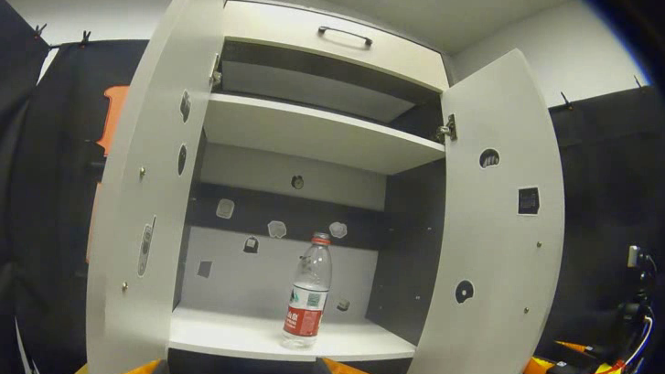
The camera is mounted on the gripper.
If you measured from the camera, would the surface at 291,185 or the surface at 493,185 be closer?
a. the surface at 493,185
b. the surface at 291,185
a
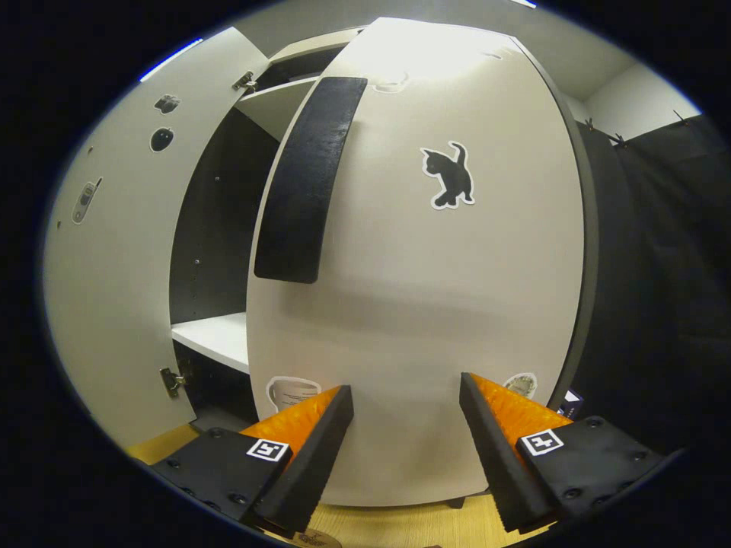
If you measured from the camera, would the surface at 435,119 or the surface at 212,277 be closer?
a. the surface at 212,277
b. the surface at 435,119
b
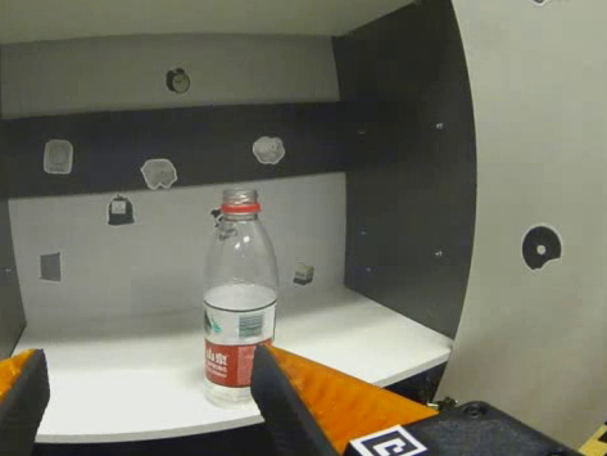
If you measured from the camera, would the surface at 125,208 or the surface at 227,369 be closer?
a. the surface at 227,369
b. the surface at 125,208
a
